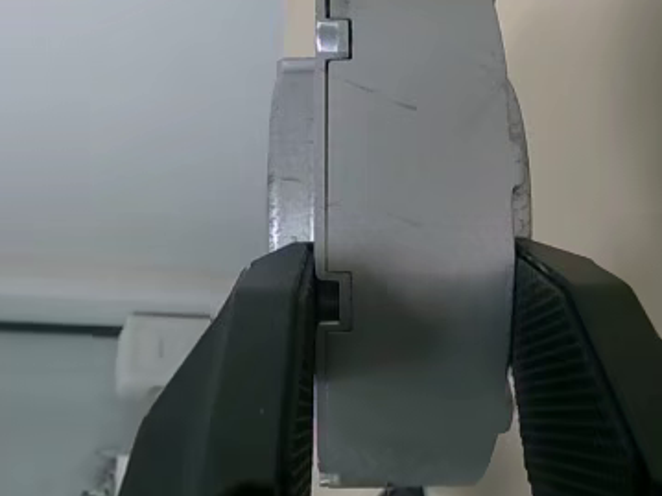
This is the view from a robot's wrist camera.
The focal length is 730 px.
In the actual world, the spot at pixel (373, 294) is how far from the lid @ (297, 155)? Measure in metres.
0.023 m

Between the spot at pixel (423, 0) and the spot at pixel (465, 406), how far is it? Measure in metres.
0.057 m

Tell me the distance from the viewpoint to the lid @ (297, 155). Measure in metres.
0.102 m

